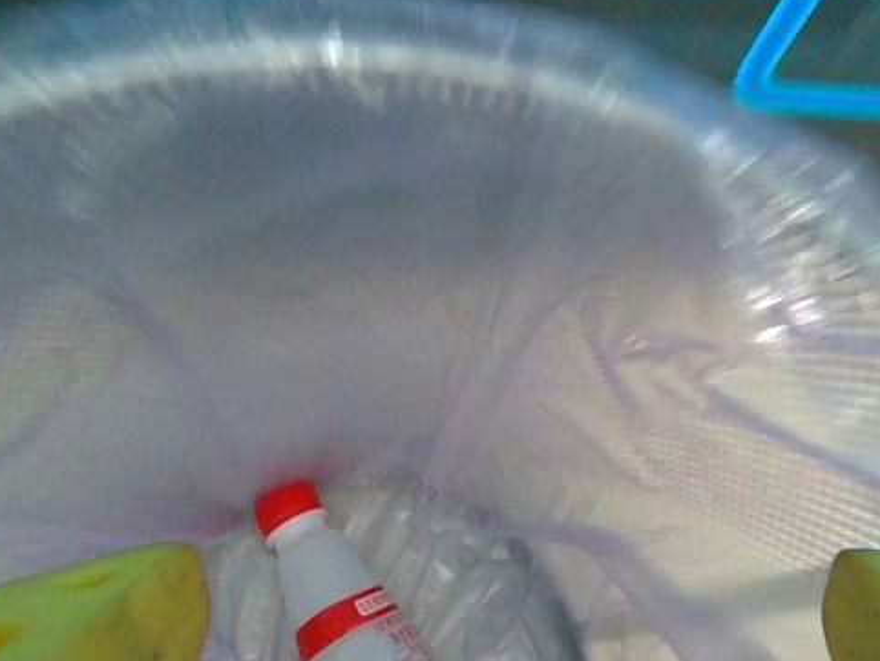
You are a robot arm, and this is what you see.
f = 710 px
Query: Looking at this photo directly, which side of the picture is the red cap located at (291, 499) on, right or left?
Result: left
Query: Scanning the camera image from right to left, does the red cap located at (291, 499) show up later than the gripper?
Result: yes
